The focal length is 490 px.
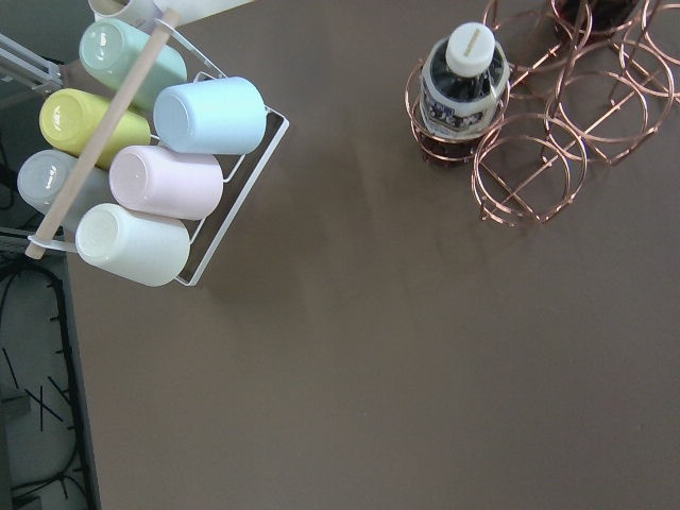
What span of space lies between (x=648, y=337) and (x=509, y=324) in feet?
0.427

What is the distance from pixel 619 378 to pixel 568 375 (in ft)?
0.153

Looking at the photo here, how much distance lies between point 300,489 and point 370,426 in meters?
0.108

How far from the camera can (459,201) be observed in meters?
0.539

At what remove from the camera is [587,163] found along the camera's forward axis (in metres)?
0.512

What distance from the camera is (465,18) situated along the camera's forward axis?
0.560m

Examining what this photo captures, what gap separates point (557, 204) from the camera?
0.511 m

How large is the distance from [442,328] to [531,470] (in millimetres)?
164

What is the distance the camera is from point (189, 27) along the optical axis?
646 mm

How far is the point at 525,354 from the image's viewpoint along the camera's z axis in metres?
0.508

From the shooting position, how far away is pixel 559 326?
50.2cm

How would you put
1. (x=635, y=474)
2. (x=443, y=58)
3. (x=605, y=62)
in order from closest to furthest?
(x=443, y=58), (x=635, y=474), (x=605, y=62)

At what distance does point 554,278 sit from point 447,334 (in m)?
0.122

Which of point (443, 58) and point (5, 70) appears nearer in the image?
point (443, 58)

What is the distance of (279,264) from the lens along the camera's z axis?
581mm

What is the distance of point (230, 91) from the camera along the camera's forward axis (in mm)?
463

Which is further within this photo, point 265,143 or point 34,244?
point 265,143

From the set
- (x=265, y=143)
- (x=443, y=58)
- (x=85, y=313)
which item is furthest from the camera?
(x=85, y=313)

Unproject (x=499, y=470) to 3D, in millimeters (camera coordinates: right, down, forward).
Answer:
(162, 216, 503)

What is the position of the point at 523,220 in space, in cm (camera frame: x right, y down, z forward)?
(19.3, -3.9, 52.1)

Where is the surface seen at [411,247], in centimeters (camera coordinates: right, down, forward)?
(7.9, -1.2, 54.6)

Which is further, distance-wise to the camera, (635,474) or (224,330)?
(224,330)

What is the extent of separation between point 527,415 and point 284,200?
1.165 feet
